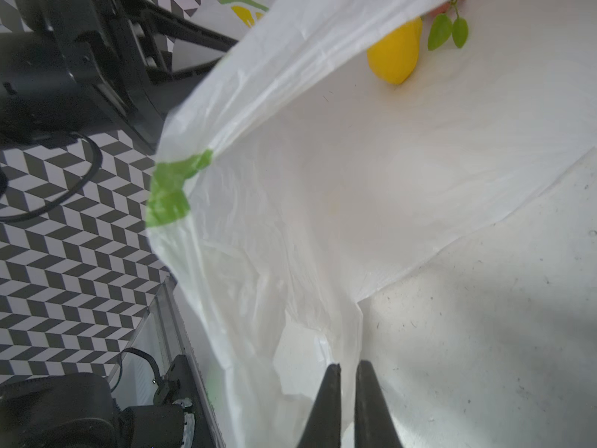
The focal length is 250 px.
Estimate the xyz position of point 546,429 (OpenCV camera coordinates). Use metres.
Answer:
(0.121, 0.095, 0.108)

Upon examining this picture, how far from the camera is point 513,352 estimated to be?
12.6cm

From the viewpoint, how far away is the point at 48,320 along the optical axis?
1.571 feet

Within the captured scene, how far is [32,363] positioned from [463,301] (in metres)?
0.693

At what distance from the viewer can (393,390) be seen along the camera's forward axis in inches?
6.36

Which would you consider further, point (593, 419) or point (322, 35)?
point (593, 419)

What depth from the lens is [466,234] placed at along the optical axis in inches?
6.42

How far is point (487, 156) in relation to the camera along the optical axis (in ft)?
0.561

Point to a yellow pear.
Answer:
(396, 53)

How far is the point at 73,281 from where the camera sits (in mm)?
470

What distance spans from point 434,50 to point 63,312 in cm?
67.1

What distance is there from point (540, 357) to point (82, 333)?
67.0cm

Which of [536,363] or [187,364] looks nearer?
[536,363]

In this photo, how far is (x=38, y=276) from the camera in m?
0.447

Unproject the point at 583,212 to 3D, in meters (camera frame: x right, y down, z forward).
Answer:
(0.162, -0.006, 0.124)

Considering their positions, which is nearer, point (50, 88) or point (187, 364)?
point (50, 88)

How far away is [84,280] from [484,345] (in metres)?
0.585

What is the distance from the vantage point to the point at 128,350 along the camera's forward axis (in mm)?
489
